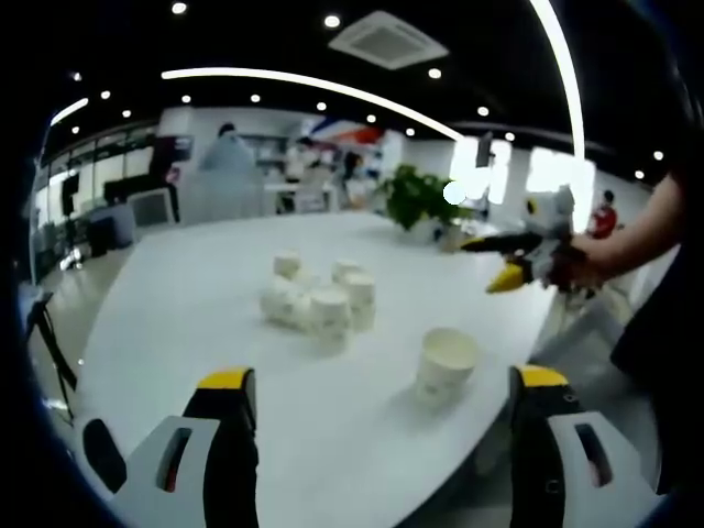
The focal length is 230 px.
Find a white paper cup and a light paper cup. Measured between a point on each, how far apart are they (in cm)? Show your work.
White paper cup: at (451, 352), depth: about 23.3 cm
Light paper cup: at (358, 283), depth: about 35.1 cm
Gap in the image plane: about 12.9 cm
Depth gap = 35.1 - 23.3 = 11.8 cm
Distance = sqrt(gap in the image plane^2 + depth gap^2) = sqrt(12.9^2 + 11.8^2) = 17.5 cm
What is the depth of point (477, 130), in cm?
458.6
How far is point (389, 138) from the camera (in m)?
5.681
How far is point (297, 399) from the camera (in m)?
0.233
